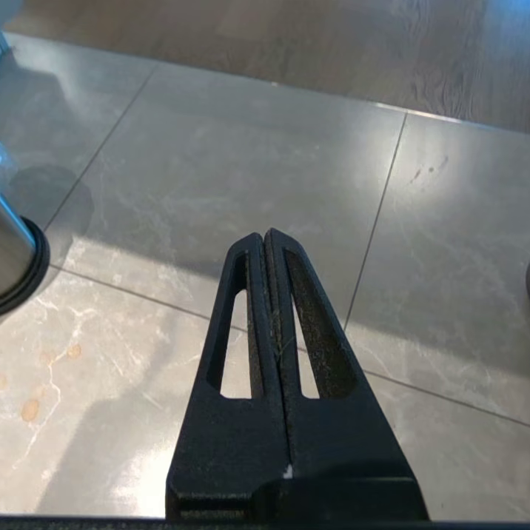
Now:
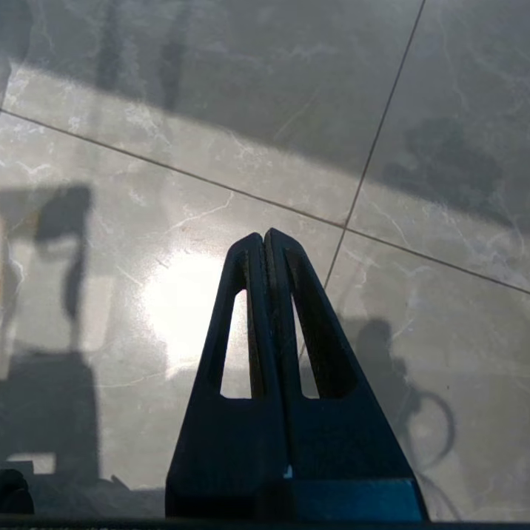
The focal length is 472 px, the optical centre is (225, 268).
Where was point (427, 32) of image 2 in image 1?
[387, 218]
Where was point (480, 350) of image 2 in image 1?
[467, 470]
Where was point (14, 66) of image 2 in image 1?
[75, 239]
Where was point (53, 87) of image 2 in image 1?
[104, 253]
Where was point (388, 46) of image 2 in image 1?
[358, 227]
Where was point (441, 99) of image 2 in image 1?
[403, 263]
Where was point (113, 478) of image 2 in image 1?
out of view
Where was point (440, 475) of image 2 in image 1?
out of view
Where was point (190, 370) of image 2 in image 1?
hidden
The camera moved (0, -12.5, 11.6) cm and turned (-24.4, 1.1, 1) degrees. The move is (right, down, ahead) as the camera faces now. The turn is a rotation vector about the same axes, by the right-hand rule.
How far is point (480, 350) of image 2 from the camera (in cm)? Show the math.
Match in image 1: (467, 470)
Lens distortion: small
With the camera's turn undone = (467, 470) rotated by (24.4, -1.1, -1) degrees = (439, 253)
Disparity in y = 253 - 350 = -97 px
Pixels from centre = 253 - 268 = -15 px
Depth = (focal length · move down - pixels from centre · move ahead) / disparity = (472 · (-12.5) - (-15) · 11.6) / (-97) = (-5900 - (-174)) / (-97) = -5726 / (-97) = 59.0 cm
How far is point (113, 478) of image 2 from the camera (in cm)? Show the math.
Match in image 1: out of view, so can't triangulate
Estimated depth ≈ 61.1 cm
